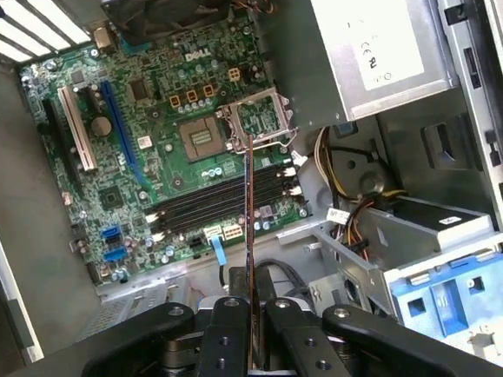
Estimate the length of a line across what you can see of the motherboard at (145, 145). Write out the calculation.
Actual size ≈ 25.0 cm
Edge pixels: (54, 173), (287, 102)
Size in pixels = √((287 - 54)² + (173 - 102)²) = 244 px
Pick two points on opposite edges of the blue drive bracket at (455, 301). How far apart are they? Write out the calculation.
Actual size ≈ 4.4 cm
Edge pixels: (443, 265), (465, 329)
Size in pixels = √((465 - 443)² + (329 - 265)²) = 68 px
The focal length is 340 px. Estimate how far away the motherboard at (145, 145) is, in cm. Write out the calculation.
Distance = focal length · actual size / size in pixels = 340 · 25.0 / 244 = 34.8 cm
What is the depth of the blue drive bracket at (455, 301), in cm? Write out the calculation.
Distance = focal length · actual size / size in pixels = 340 · 4.4 / 68 = 22.0 cm
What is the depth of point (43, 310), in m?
0.27
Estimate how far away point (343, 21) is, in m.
0.22
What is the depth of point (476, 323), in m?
0.23
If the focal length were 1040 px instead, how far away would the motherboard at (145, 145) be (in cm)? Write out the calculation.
Distance = focal length · actual size / size in pixels = 1040 · 25.0 / 244 = 106.6 cm
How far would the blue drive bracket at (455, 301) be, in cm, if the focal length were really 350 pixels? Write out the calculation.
Distance = focal length · actual size / size in pixels = 350 · 4.4 / 68 = 22.6 cm
